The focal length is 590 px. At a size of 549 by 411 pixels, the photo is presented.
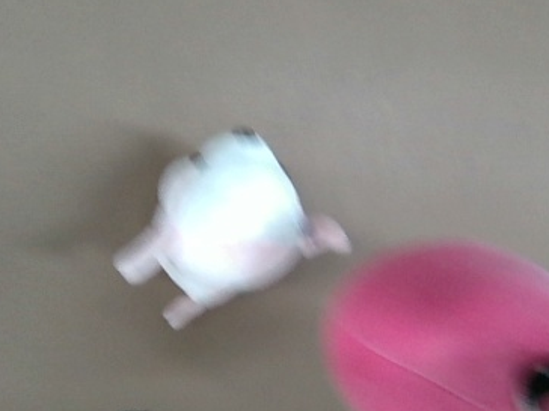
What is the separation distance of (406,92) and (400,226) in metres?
0.143

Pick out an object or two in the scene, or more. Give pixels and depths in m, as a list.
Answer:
- pale puppy plush (225, 225): 0.395 m
- toy (471, 368): 0.311 m

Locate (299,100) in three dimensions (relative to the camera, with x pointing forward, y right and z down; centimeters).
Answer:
(56.9, 2.5, -10.1)

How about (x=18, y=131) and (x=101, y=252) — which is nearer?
(x=18, y=131)

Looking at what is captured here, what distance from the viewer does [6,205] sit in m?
0.510

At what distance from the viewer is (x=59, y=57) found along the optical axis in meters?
0.504

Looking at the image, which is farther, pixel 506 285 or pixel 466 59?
pixel 466 59

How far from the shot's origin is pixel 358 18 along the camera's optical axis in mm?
575

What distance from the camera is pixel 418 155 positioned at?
0.620 m

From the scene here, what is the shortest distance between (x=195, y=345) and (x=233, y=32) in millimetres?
297

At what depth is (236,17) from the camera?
21.25 inches

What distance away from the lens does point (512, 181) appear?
663mm

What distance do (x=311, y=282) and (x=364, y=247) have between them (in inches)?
2.67

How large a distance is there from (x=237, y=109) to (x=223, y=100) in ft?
0.048

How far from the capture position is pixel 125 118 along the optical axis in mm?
526

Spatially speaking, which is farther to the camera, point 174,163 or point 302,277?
point 302,277

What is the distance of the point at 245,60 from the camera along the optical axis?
1.798ft

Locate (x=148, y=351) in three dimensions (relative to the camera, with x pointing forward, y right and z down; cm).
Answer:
(56.4, -11.7, 13.8)
